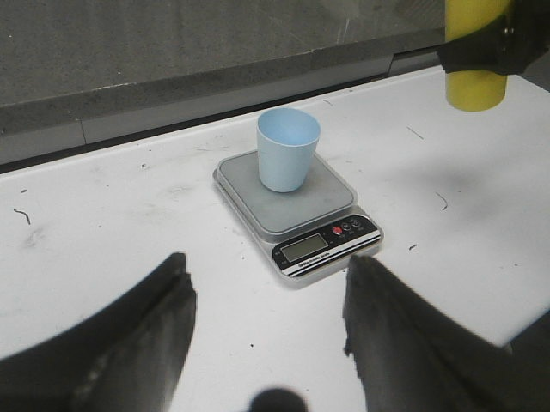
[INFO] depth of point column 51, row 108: 53 cm
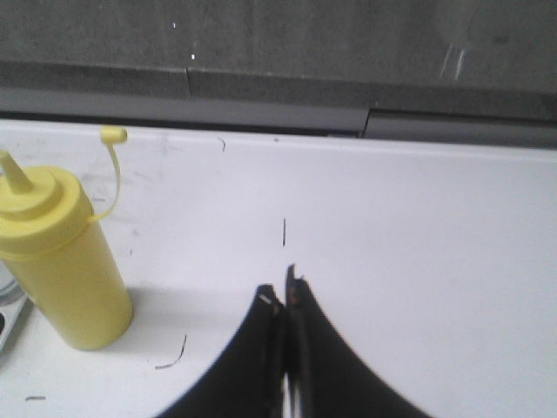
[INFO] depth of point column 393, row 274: 44 cm
